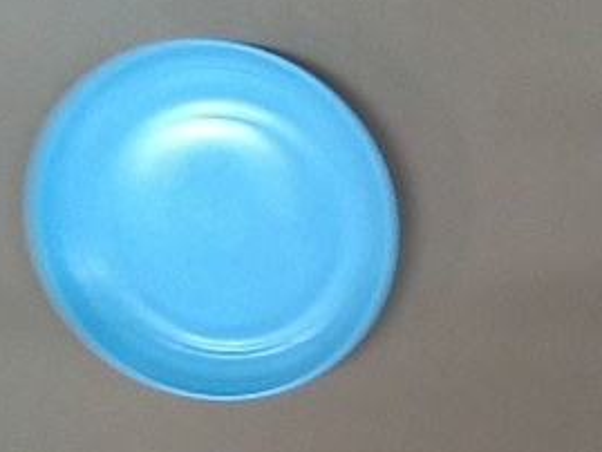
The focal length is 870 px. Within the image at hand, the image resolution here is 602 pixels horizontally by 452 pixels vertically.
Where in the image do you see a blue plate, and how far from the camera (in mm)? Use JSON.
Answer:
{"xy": [215, 218], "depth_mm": 506}

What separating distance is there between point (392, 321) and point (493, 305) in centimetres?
6.0

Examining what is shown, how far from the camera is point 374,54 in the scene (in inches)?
18.87

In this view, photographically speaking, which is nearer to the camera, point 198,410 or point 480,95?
point 480,95

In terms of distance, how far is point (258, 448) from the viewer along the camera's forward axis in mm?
538

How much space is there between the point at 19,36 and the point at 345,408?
0.908 ft

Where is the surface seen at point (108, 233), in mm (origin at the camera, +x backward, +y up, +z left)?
(-516, -6, 107)

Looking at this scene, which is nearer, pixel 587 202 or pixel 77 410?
pixel 587 202

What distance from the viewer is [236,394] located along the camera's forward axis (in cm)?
50.4

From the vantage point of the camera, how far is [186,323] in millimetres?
521

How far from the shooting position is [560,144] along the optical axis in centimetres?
47.2

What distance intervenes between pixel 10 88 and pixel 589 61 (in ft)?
1.044

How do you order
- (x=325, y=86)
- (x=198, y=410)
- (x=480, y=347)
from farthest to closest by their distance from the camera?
(x=198, y=410), (x=480, y=347), (x=325, y=86)

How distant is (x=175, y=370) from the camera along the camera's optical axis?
20.33 inches

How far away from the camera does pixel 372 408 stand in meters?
0.521

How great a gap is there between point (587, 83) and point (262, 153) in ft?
0.596

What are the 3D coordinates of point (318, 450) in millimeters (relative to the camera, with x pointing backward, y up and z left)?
(-532, -139, -11)

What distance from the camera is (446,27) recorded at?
1.544 ft
